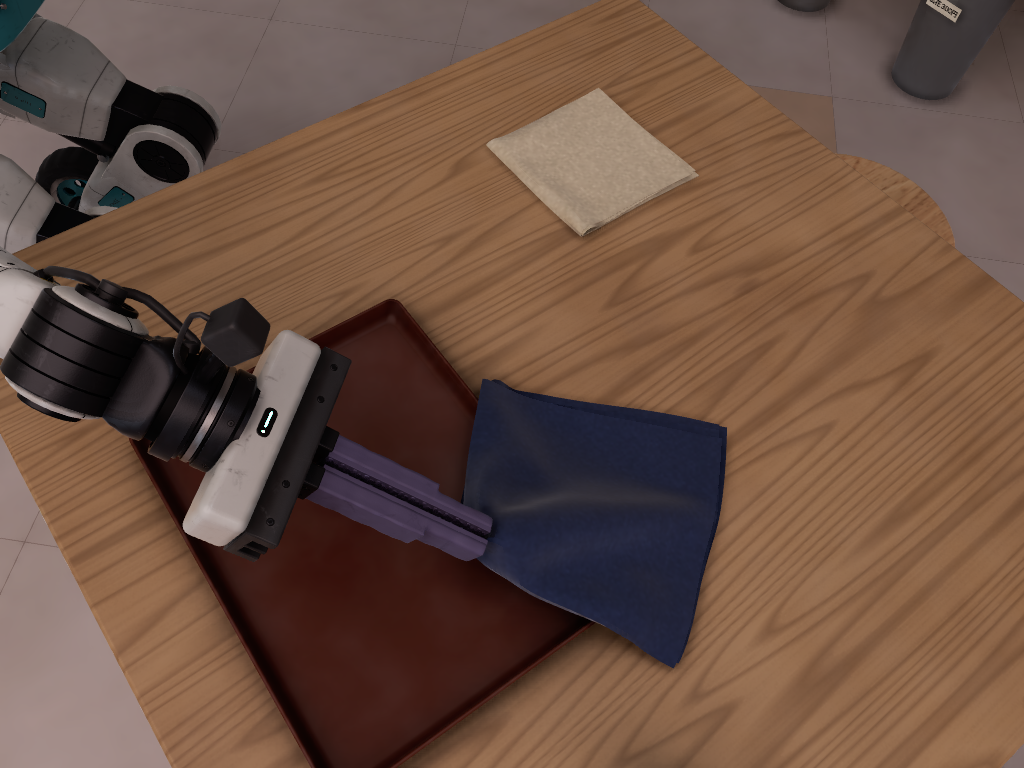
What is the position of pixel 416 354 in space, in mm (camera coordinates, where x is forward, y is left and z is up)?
(736, 80, 25)

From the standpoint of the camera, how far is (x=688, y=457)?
0.697m

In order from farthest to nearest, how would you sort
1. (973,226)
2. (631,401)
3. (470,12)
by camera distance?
(470,12) > (973,226) > (631,401)

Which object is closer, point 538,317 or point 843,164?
point 538,317

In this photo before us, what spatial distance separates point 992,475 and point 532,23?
69.33 inches

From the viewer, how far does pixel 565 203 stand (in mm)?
833

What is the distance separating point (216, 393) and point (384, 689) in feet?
0.780

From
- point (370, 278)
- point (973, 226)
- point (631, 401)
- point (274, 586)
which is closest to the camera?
point (274, 586)

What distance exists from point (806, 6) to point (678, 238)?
1720 millimetres

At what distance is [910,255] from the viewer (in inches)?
32.74

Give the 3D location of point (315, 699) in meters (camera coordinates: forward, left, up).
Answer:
(0.584, 0.131, -0.211)

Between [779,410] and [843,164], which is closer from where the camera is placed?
[779,410]

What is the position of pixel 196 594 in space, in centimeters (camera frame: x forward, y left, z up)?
(62.0, 22.4, -14.9)

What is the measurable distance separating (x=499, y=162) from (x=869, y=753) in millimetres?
602

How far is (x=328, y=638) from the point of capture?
606 mm

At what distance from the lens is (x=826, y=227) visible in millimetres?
845

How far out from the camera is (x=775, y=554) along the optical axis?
66.1 cm

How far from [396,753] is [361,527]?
161 mm

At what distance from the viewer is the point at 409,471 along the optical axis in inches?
22.01

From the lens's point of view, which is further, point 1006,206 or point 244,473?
point 1006,206

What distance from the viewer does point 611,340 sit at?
75.9cm

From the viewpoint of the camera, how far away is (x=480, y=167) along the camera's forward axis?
86.3 cm

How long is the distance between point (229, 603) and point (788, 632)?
1.304 feet
